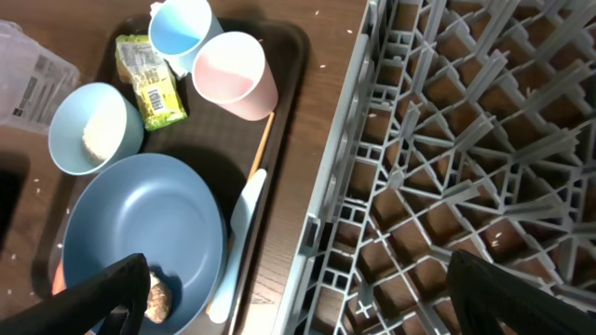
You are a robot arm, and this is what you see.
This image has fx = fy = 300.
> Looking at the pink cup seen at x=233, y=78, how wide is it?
About 9.0 cm.
